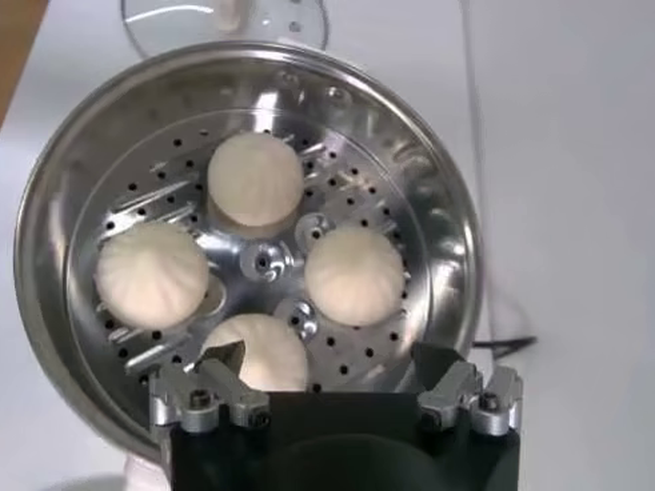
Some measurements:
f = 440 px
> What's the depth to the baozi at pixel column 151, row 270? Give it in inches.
Approximately 11.2 inches
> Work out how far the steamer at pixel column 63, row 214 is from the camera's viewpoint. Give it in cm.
Approximately 29.1 centimeters
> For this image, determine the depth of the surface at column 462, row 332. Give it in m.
Approximately 0.284 meters
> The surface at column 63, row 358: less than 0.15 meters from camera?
No
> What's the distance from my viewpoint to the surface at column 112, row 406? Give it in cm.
Approximately 27.6 centimeters
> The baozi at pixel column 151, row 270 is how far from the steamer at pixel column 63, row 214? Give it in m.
Approximately 0.076 meters
